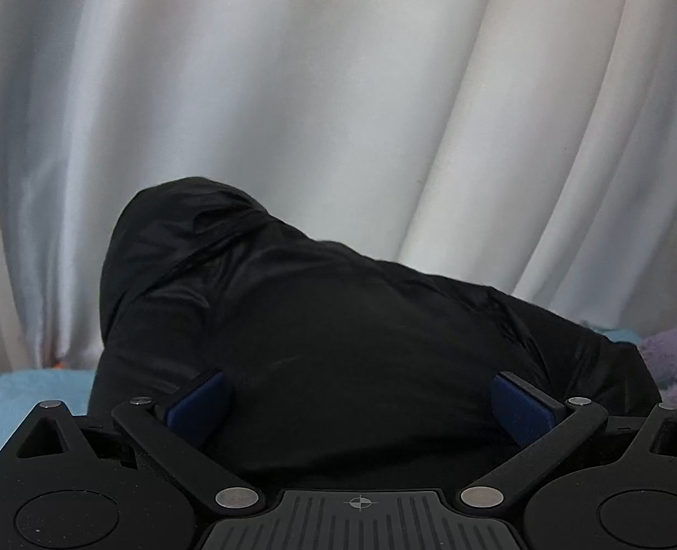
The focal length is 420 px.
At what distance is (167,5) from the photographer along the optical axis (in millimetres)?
236

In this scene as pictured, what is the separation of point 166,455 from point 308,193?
29.9cm

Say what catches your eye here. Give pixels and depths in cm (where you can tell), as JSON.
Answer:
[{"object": "black puffy jacket", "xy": [301, 299]}, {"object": "white curtain", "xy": [301, 76], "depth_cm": 29.7}]

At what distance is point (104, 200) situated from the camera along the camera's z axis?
0.988 feet

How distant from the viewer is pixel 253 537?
2.04 inches

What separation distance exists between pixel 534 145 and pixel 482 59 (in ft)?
0.379

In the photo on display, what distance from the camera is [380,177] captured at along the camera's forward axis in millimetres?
366

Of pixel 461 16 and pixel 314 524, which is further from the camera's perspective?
pixel 461 16

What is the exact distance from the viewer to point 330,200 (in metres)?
0.364

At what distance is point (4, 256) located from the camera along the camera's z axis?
266 mm

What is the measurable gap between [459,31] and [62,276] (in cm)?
40.2

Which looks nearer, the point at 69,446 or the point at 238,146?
the point at 69,446

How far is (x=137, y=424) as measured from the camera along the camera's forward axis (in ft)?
0.277

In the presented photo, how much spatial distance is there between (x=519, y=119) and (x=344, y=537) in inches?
16.17

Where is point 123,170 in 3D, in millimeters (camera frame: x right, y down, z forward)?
(-168, -82, 292)

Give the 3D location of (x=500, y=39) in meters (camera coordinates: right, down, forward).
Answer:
(0.143, -0.214, 0.318)

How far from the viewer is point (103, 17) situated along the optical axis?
8.80 inches

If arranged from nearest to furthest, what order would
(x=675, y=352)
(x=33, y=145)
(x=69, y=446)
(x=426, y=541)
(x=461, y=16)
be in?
(x=426, y=541)
(x=69, y=446)
(x=33, y=145)
(x=461, y=16)
(x=675, y=352)
